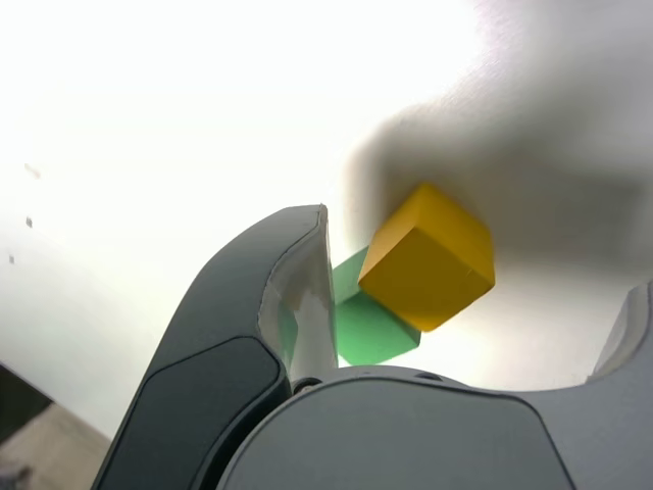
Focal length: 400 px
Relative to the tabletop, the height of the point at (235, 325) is twelve centimetres.
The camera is seventeen centimetres above the tabletop.
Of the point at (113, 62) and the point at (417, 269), the point at (113, 62) is lower.
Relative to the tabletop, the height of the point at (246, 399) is thirteen centimetres.
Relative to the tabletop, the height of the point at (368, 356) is four centimetres.
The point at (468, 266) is four centimetres above the tabletop.
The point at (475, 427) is thirteen centimetres above the tabletop.
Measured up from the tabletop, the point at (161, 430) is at fourteen centimetres.
